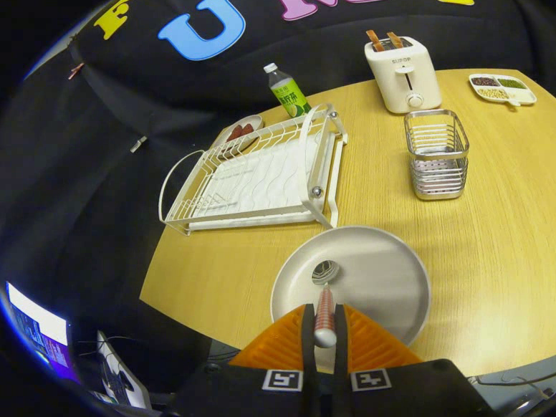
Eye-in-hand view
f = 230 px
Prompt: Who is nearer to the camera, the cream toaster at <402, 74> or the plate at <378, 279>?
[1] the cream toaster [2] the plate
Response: [2] the plate

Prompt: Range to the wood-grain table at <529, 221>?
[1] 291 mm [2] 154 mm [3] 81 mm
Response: [2] 154 mm

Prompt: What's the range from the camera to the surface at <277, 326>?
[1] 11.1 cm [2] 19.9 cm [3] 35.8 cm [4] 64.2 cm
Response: [1] 11.1 cm

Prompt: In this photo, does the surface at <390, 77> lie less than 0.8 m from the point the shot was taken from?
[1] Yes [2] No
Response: [1] Yes

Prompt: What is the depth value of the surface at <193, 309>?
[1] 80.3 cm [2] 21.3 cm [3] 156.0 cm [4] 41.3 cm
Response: [4] 41.3 cm

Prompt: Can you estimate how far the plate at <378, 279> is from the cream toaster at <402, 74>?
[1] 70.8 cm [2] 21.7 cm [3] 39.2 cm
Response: [3] 39.2 cm

